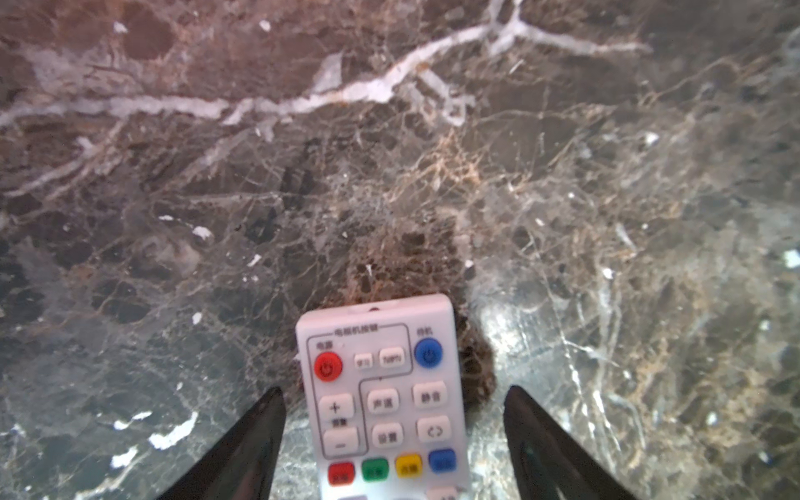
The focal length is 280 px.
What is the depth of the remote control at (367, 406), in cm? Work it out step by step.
Physical span ≈ 4.9 cm
Edges: (309, 414), (461, 395)
Span in pixels = √((461 - 309)² + (414 - 395)²) = 153 px
Depth = focal length · physical span / span in pixels = 280 · 4.9 / 153 = 9.0 cm
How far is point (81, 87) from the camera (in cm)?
9.1
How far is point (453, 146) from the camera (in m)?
0.095
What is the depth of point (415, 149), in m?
0.095
